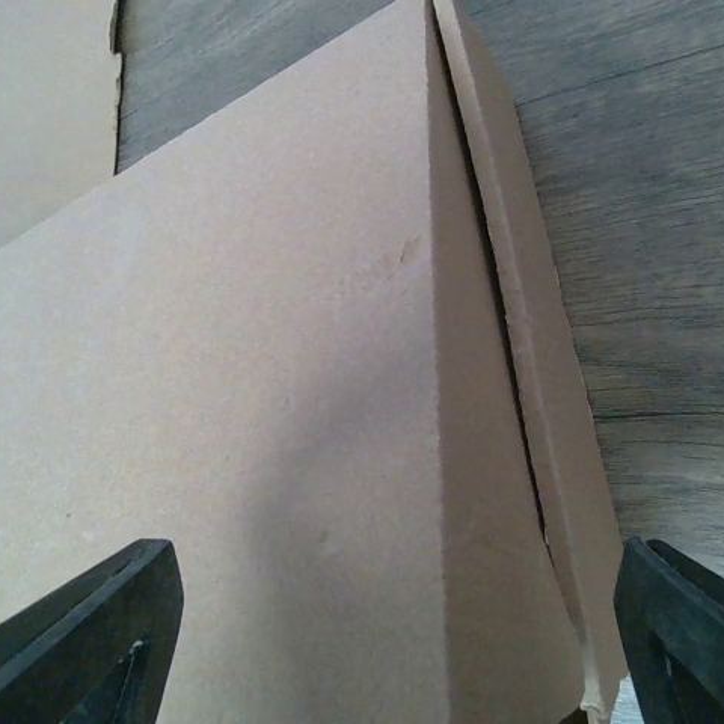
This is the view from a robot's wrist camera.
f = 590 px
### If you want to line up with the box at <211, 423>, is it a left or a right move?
left

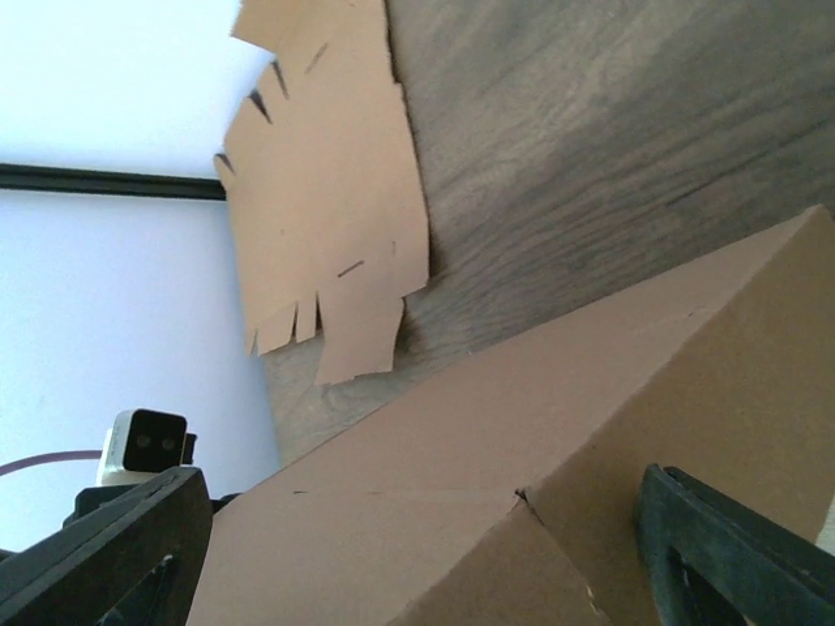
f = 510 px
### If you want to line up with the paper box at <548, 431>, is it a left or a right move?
right

